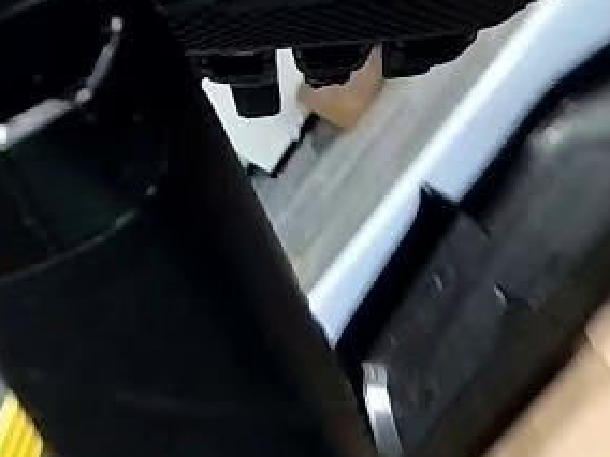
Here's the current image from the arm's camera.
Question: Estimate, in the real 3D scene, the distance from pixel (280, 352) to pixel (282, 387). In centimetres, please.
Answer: 0.4 centimetres

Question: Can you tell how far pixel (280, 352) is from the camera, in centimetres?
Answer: 6.8 centimetres

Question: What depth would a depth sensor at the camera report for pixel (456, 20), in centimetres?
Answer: 7.8 centimetres

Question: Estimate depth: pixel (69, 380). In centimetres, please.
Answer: 6.3 centimetres

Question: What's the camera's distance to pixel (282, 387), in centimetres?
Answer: 6.9 centimetres

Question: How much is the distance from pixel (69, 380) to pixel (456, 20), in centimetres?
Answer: 5.9 centimetres

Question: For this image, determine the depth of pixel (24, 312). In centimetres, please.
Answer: 5.8 centimetres

